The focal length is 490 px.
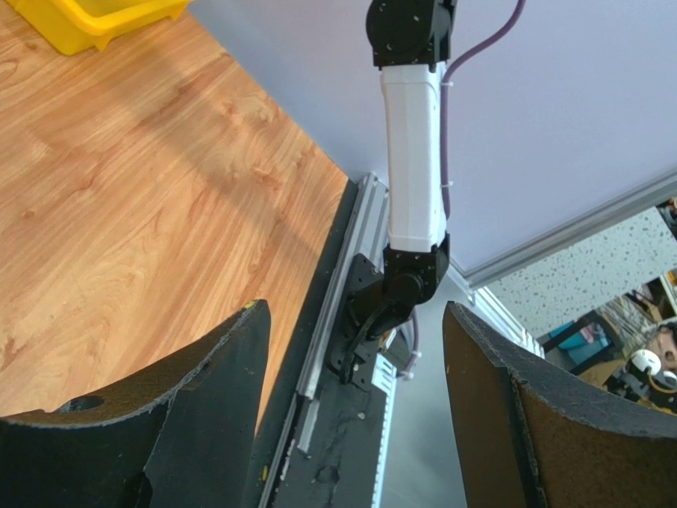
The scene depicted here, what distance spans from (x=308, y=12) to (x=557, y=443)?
2.373 ft

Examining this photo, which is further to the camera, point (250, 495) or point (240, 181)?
point (240, 181)

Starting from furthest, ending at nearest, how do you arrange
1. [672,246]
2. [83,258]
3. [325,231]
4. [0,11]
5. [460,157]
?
[672,246]
[460,157]
[325,231]
[0,11]
[83,258]

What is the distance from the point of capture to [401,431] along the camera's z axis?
0.593 metres

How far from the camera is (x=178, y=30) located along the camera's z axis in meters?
0.636

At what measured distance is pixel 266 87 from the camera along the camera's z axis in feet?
2.491

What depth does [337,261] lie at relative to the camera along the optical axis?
663 mm

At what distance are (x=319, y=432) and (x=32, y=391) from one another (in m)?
0.265

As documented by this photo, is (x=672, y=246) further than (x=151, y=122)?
Yes

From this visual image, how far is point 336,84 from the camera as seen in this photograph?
73.9 cm

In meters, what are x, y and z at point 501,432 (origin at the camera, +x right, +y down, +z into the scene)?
(0.030, 0.032, 0.087)

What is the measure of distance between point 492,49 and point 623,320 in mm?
3741

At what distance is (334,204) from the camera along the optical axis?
723 mm

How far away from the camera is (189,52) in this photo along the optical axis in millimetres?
633

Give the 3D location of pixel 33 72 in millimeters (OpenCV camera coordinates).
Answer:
(-278, -166, 450)

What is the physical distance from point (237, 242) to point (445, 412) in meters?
0.384

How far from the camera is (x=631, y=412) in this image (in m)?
0.069

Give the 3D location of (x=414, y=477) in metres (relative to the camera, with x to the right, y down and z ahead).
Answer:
(0.091, 0.266, 0.571)

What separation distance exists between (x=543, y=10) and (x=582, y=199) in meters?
0.319

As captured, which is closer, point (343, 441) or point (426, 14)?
point (426, 14)

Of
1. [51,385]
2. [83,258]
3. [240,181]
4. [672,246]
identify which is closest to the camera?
[51,385]

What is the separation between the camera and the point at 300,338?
1.797 feet

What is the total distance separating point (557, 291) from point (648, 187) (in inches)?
78.42
